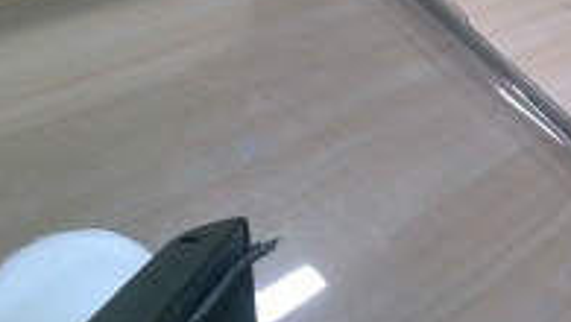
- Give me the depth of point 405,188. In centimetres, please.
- About 17.8cm
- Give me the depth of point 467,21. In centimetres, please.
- About 22.6cm
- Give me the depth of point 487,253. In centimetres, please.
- About 16.9cm
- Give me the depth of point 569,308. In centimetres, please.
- About 16.1cm
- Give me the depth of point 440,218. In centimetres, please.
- About 17.4cm
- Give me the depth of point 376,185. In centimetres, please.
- About 17.7cm
